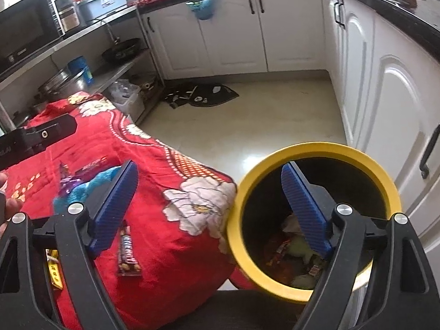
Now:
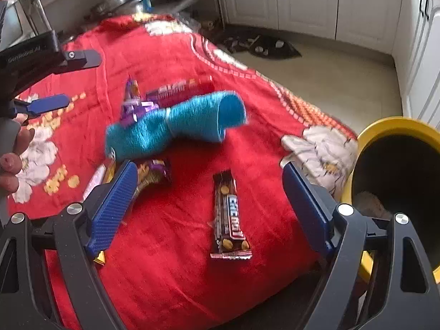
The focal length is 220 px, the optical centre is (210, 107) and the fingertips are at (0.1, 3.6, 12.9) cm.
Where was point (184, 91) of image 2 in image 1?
[99, 167]
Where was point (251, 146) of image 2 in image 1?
[144, 200]
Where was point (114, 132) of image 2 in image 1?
[57, 202]
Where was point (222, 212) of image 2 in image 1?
[120, 247]
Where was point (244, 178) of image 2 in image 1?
[136, 223]
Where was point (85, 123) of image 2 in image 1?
[41, 197]
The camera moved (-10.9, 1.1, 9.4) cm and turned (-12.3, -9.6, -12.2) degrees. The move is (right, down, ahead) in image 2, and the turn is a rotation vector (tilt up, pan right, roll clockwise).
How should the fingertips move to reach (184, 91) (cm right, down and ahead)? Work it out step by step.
Same point in image 1: (99, 167)
Lens distortion: too large to triangulate
Depth by eye ≈ 28.2 cm
Right of the camera = (x - centre x) * depth / focal length = (184 - 210) * 28.2 / 220 = -3.3 cm
Down from the camera = (y - centre y) * depth / focal length = (91 - 107) * 28.2 / 220 = -2.1 cm
Offset = (right, down, depth) - fingertips = (-3.3, -2.1, 28.2) - (0.1, 3.6, 12.9) = (-3.4, -5.7, 15.3) cm
Between the fingers? no
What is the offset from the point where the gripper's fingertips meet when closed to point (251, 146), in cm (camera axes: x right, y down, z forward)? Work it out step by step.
Same point in image 1: (144, 200)
Lens distortion: too large to triangulate
Depth by eye ≈ 23.2 cm
Right of the camera ≈ 4.5 cm
Down from the camera ≈ 4.2 cm
Offset = (right, down, depth) - fingertips = (4.5, 4.2, 23.2) - (0.1, 3.6, 12.9) = (4.4, 0.6, 10.3) cm
Between the fingers? no
